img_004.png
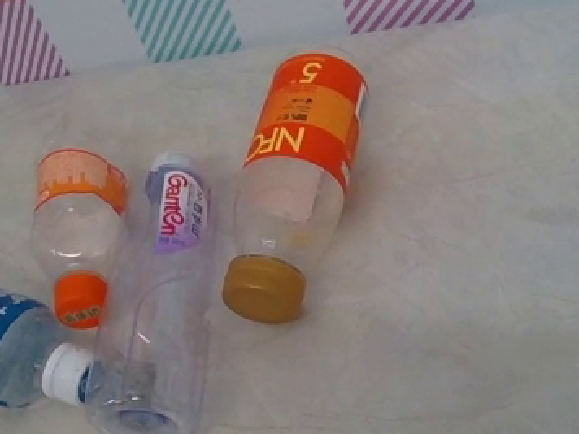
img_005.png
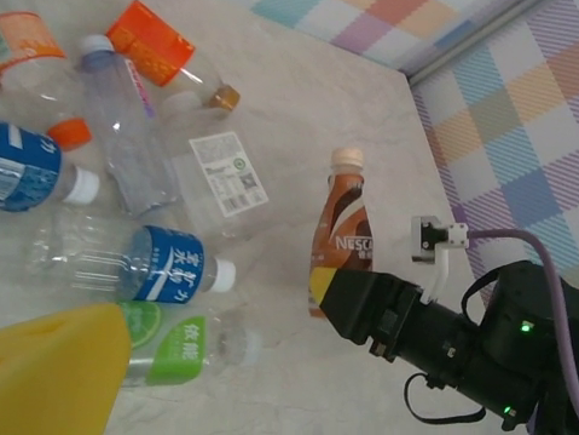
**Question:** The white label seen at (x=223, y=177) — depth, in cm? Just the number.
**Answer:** 47.0

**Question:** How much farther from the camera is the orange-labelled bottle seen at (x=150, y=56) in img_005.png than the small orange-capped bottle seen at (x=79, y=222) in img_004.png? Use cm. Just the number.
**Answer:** 10.8

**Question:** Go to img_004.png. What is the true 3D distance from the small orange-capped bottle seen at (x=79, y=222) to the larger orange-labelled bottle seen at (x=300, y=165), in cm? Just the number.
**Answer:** 13.1

